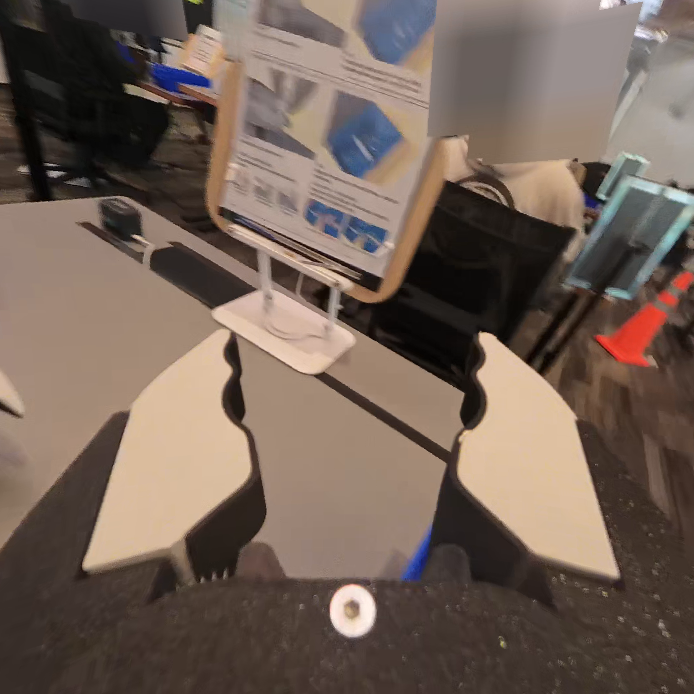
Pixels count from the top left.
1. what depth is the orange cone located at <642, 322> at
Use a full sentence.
The estimated depth of the orange cone located at <642, 322> from the camera is 2.703 m.
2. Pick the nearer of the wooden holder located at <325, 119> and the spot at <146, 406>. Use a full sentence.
Between the wooden holder located at <325, 119> and the spot at <146, 406>, the one that comes first in depth is the spot at <146, 406>.
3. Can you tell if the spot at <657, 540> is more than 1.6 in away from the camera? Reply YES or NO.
YES
